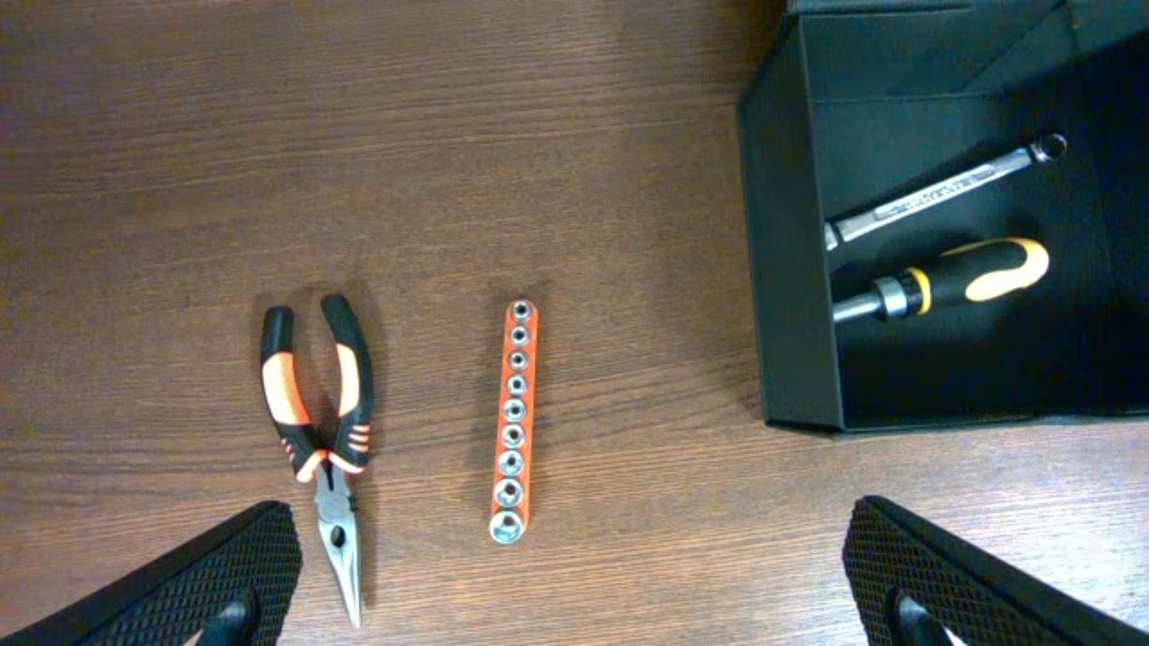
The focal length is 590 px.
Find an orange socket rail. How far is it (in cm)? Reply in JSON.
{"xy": [521, 329], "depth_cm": 29.7}
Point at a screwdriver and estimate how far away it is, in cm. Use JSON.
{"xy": [991, 268], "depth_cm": 28.5}
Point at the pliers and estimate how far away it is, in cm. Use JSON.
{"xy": [336, 460], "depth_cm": 28.8}
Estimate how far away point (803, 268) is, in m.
0.254
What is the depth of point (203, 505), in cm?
30.2
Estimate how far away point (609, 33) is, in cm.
33.5
